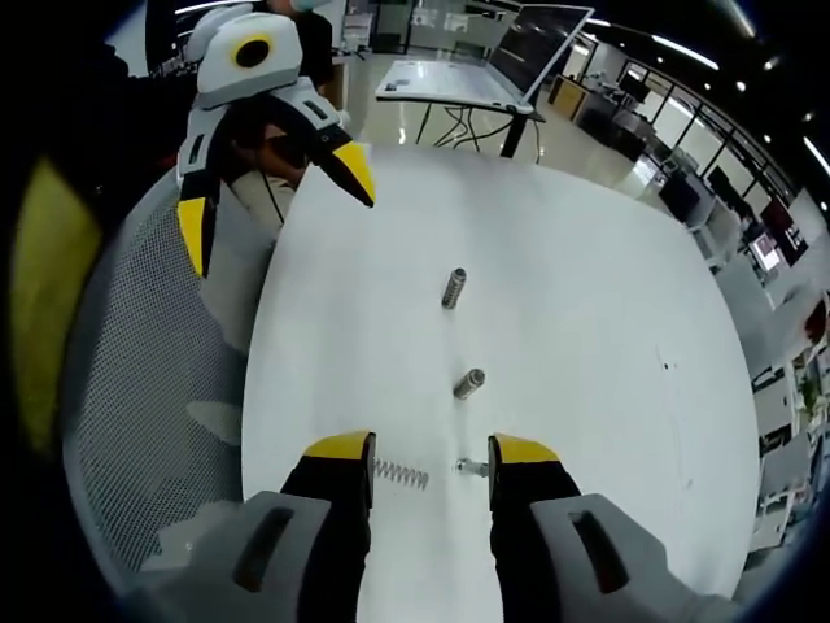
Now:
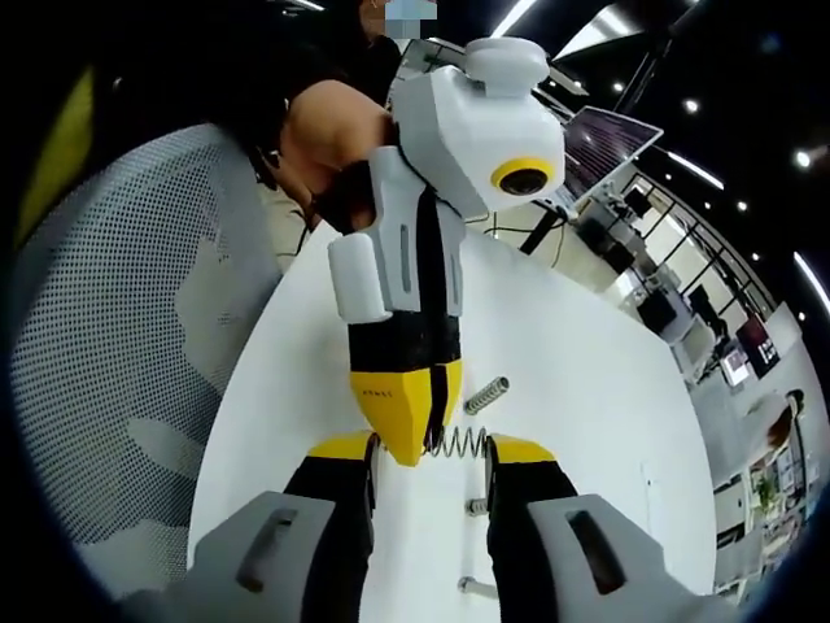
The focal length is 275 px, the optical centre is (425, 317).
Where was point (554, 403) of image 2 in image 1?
[540, 288]
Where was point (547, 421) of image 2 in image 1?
[534, 306]
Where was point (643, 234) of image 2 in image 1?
[650, 119]
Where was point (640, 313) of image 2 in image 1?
[662, 198]
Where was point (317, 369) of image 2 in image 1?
[313, 303]
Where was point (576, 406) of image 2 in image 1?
[568, 290]
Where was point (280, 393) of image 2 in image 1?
[289, 329]
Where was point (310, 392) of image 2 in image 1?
[310, 322]
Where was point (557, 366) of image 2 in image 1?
[542, 254]
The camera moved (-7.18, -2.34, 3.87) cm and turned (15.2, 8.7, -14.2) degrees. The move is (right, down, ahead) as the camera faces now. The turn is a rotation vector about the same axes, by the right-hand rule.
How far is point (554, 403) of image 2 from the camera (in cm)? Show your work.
Same point in image 1: (540, 288)
Lens distortion: too large to triangulate
Depth by eye ≈ 31.3 cm
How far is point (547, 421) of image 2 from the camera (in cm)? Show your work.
Same point in image 1: (534, 306)
Lens distortion: too large to triangulate
Depth by eye ≈ 28.9 cm
